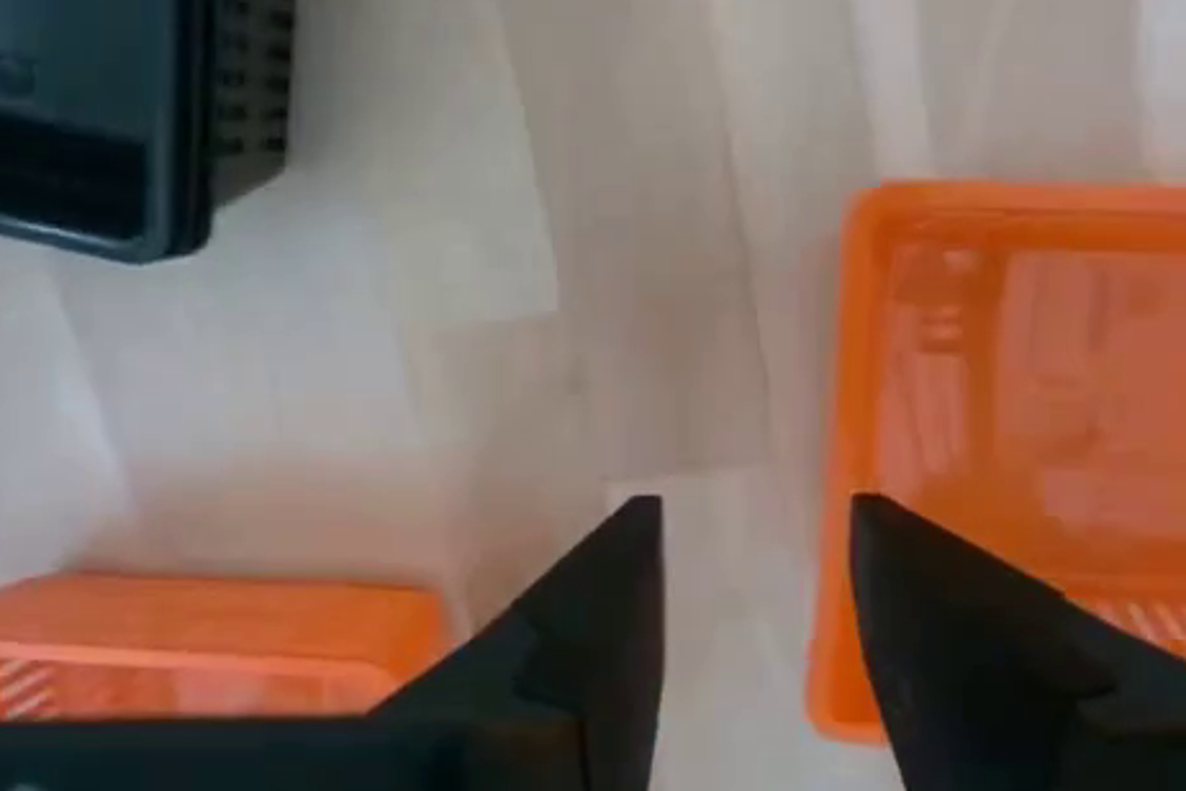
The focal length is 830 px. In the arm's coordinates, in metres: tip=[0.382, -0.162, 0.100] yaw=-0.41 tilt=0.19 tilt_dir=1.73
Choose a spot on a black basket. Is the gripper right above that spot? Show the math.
Black basket: pixel (73, 80)
Where the gripper would land: (752, 393)
Error right in the picture ~ -0.169 m
Error up in the picture ~ 0.077 m
Picture right, in the arm's axes = (cos(yaw), sin(yaw)) = (cos(-0.41), sin(-0.41)) = (0.917, -0.399)
Picture up, in the arm's axes = (-sin(yaw), cos(yaw)) = (0.399, 0.917)
Move = error right * picture right + error up * picture up = -0.169 * (0.917, -0.399) + 0.077 * (0.399, 0.917) = (-0.124, 0.138) m
Target = tip + move = (0.382, -0.162) + (-0.124, 0.138) = (0.258, -0.024) m
Length of the move = sqrt((-0.124)**2 + 0.138**2) = 0.186 m
Lined up (within 0.02 m)? 0.186 >= 0.02, so no
